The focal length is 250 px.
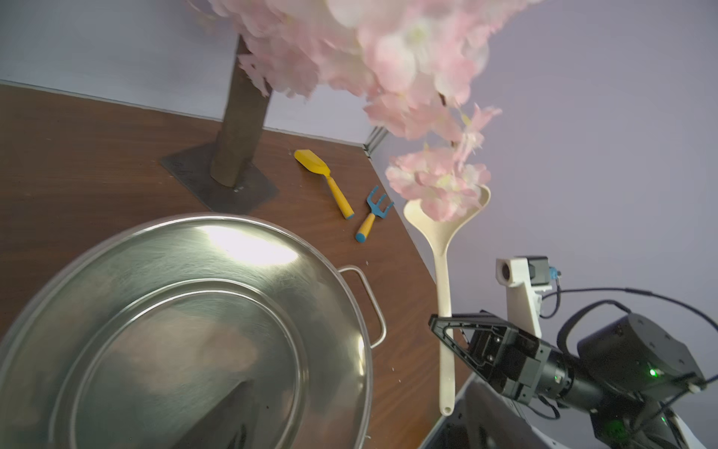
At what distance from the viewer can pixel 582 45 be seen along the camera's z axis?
489 mm

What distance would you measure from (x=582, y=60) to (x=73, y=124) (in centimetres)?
88.4

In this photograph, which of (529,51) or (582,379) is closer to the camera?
(582,379)

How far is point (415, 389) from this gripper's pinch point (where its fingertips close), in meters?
0.49

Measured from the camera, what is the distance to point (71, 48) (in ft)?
1.19

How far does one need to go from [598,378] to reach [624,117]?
18.28 inches

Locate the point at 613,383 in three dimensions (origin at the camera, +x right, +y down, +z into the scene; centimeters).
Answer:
(25.4, 13.7, 25.0)

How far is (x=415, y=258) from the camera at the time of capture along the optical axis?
2.419ft

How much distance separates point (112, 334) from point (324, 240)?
35.8 centimetres

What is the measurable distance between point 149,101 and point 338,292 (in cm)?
48.1

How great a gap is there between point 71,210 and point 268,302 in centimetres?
27.1

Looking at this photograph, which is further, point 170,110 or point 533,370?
point 170,110

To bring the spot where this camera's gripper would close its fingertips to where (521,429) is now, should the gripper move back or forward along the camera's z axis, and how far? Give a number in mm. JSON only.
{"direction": "back", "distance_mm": 28}

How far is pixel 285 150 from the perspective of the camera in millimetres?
624

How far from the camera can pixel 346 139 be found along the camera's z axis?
80.1 centimetres

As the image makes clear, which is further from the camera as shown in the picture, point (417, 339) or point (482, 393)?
point (417, 339)

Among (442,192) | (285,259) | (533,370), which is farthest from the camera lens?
(285,259)

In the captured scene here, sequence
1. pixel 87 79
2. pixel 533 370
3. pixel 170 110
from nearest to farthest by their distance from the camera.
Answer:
1. pixel 533 370
2. pixel 87 79
3. pixel 170 110

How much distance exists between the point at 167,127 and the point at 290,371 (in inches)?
18.07

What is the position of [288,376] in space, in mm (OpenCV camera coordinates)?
(-106, 197, 376)

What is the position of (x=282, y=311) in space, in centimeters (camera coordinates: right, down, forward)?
(-11.6, 10.6, 38.2)

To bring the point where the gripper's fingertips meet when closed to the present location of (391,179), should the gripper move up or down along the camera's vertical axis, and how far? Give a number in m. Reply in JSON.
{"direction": "up", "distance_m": 0.091}

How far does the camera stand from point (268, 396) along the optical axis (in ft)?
1.16

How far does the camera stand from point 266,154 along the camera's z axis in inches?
22.79

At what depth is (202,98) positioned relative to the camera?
497 millimetres

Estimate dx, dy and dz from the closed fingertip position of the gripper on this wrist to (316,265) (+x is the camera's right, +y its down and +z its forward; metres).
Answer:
(-0.053, -0.016, 0.223)

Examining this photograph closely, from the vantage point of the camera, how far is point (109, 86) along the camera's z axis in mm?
413
